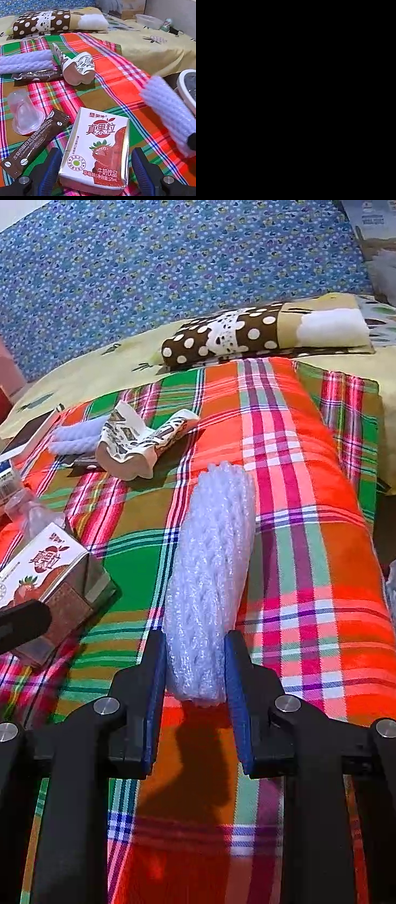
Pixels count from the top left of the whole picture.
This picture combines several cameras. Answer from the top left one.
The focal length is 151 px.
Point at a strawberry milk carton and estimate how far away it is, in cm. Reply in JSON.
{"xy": [99, 148], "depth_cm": 11.9}
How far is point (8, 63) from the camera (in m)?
0.22
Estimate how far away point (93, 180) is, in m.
0.10
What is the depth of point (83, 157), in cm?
11.2
